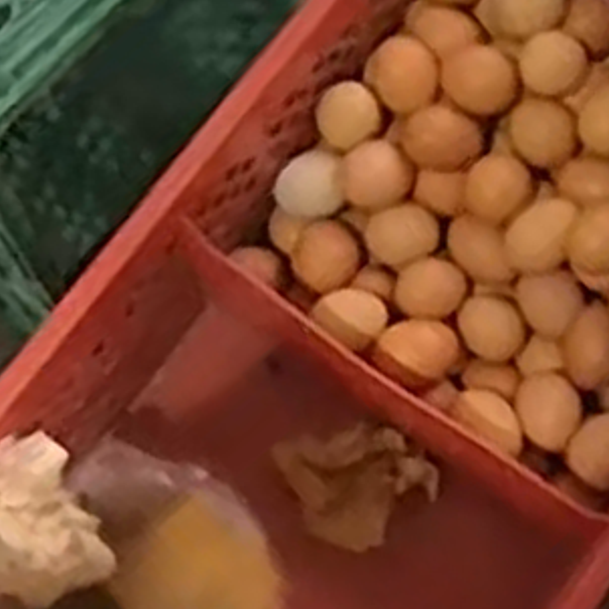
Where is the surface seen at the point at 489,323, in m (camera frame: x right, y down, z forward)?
(0.117, 0.012, 0.911)

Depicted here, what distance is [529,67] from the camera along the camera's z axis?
89.3cm

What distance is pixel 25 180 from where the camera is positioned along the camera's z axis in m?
1.07

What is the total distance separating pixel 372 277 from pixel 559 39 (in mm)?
188

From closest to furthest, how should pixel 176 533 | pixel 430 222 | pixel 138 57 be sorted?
pixel 176 533 < pixel 430 222 < pixel 138 57

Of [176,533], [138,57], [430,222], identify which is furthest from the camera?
[138,57]

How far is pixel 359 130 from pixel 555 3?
147 millimetres

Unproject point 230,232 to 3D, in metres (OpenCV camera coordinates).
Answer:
(-0.046, -0.045, 0.920)

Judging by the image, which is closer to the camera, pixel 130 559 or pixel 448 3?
pixel 130 559

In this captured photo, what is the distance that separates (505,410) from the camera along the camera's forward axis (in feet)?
2.93

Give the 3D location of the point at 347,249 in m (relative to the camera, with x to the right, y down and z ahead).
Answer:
(0.028, -0.035, 0.929)

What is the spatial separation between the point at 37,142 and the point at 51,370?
12.38 inches

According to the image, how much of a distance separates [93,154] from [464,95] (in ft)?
1.03

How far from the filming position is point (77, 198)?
1.07 metres

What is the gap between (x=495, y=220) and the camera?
90.2cm

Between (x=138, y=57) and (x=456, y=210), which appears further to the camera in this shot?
(x=138, y=57)

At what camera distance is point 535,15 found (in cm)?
91.0

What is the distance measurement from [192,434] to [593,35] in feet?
1.22

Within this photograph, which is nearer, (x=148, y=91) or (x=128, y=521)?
(x=128, y=521)

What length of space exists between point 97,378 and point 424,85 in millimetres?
267

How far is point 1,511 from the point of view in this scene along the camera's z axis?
759mm

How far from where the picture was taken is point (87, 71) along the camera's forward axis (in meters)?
1.08

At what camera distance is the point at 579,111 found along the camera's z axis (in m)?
0.89
